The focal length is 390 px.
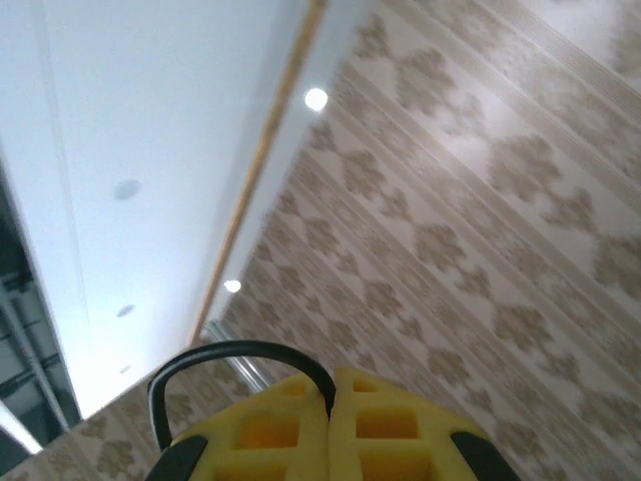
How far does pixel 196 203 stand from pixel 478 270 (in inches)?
89.44

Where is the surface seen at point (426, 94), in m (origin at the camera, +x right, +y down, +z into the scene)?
(0.110, -0.155, 0.416)

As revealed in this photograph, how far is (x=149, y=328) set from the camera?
10.580ft

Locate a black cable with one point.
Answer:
[240,349]

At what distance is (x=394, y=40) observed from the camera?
0.413 m

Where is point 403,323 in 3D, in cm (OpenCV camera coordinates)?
(11.9, 12.4, 58.6)

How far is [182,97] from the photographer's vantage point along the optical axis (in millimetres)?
1805

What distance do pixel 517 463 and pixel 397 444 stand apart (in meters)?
0.638

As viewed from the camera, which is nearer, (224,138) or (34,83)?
(34,83)

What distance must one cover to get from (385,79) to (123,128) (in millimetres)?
1593

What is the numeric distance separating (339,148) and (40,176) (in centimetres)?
157.3

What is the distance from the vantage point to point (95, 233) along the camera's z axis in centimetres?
202.3

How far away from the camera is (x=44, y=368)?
3477 mm

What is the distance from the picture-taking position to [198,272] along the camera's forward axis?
3.182 metres

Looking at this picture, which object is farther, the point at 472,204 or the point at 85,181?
the point at 85,181

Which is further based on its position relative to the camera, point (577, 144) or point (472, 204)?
point (472, 204)

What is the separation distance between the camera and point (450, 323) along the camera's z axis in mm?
529

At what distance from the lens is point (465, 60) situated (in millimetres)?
377
